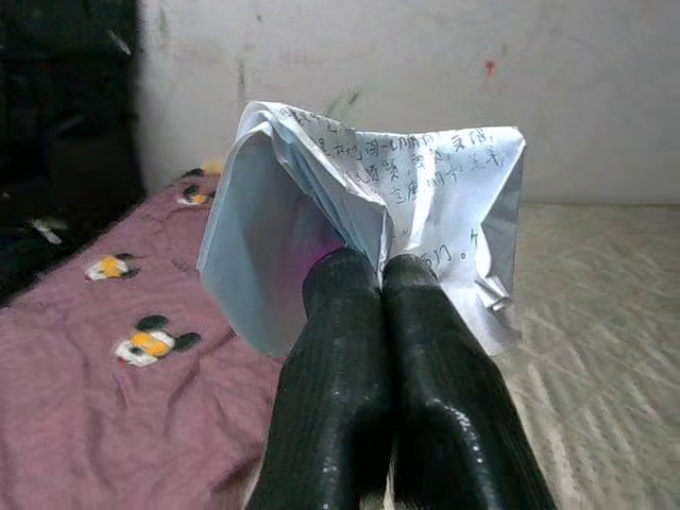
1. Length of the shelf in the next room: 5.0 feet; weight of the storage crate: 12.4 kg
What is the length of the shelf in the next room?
The shelf in the next room is 5.0 feet long.
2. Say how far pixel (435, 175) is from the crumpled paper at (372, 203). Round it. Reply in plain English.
roughly 4 centimetres
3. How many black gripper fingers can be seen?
There are two black gripper fingers.
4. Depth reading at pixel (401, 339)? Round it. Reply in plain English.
I'd say 7 centimetres.
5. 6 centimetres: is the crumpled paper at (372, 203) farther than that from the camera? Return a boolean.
true
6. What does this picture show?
A gripper with two black fingers is holding a crumpled sheet of white paper with handwriting on it, above a surface partly covered by a purplish-pink cloth.
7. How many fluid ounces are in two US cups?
Two US cups hold 16 US fluid ounces.
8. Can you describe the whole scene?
Two shiny black gripper fingers reach up from the bottom of the view and pinch a creased white paper with dark handwriting. On the left is a wrinkled mauve cloth with cartoon-like faces in white, yellow and black, and on the right is a pale, textured surface. Behind them is a light, marked wall, with a dark area at the upper left.
